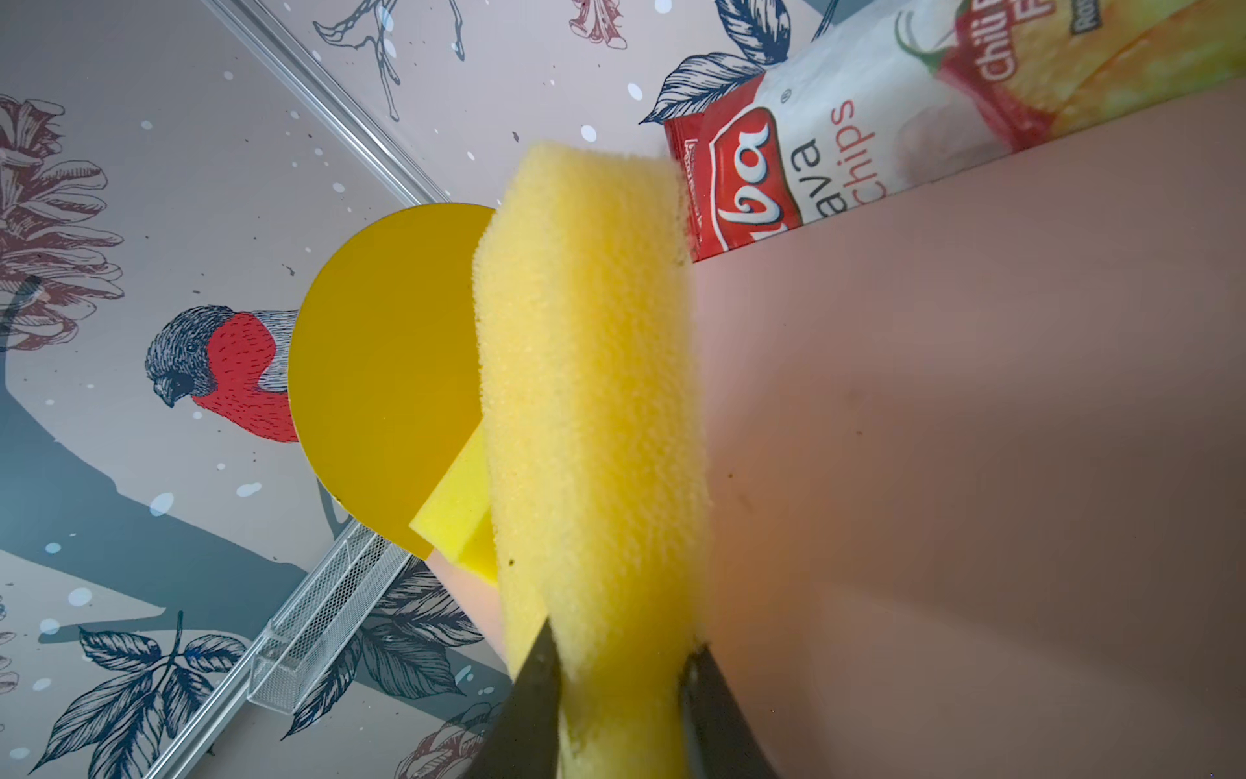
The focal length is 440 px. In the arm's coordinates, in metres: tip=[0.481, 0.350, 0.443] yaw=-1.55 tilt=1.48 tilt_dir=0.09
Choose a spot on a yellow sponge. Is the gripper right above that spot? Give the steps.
Yellow sponge: at (592, 404)
Going straight down, the gripper lands at: (682, 683)
Error right in the image ~ 0.027 m (measured in the arm's xy plane; from this camera angle, the point appears left of the landing spot)
Error up in the image ~ 0.008 m
Image right, in the arm's axes = (cos(yaw), sin(yaw)) = (cos(-1.55), sin(-1.55)) = (0.021, -1.000)
Image up, in the arm's axes = (-sin(yaw), cos(yaw)) = (1.000, 0.021)
Move = error right * image right + error up * image up = 0.027 * (0.021, -1.000) + 0.008 * (1.000, 0.021) = (0.009, -0.027) m
Target = tip + move = (0.481, 0.350) + (0.009, -0.027) = (0.490, 0.323) m
Distance to move = sqrt(0.009**2 + (-0.027)**2) = 0.028 m
Lined up (within 0.02 m)? 0.028 >= 0.02, so no
